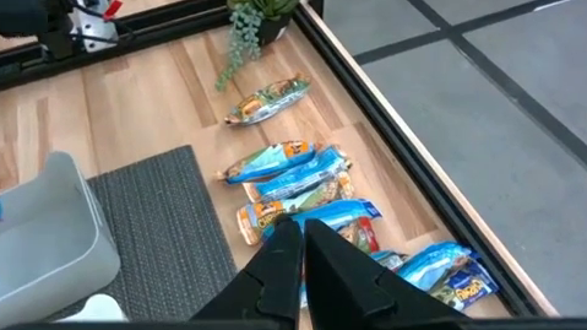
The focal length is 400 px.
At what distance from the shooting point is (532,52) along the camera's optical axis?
188.0 centimetres

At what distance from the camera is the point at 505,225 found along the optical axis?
1.370 m

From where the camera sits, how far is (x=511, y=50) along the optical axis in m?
1.887

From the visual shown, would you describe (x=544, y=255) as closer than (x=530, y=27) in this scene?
Yes

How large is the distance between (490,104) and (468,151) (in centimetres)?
27.9

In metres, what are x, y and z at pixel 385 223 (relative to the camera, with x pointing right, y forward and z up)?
(0.101, 0.448, -0.065)

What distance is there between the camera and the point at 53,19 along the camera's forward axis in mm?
556

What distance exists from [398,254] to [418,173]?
0.364ft

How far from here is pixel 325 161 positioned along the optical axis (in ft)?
1.565

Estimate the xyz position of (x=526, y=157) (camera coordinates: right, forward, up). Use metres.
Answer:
(0.864, 1.532, 0.027)

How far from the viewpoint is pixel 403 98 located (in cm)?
171.3

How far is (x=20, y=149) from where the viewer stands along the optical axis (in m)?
0.513

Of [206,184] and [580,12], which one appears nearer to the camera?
[206,184]

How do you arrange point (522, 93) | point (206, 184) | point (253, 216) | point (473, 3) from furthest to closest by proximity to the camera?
point (473, 3) > point (522, 93) > point (206, 184) > point (253, 216)

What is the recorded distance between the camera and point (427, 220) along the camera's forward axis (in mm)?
450

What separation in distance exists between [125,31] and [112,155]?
0.792 feet

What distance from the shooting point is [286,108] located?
550 millimetres

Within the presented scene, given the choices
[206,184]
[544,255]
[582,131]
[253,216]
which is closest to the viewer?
[253,216]

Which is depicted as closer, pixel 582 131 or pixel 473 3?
pixel 582 131

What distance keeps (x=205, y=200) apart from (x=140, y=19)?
0.365 m

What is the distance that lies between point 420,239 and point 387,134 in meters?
0.138

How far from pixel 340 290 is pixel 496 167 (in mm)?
1610

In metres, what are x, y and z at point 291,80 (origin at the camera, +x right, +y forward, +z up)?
(-0.005, 0.553, 0.116)
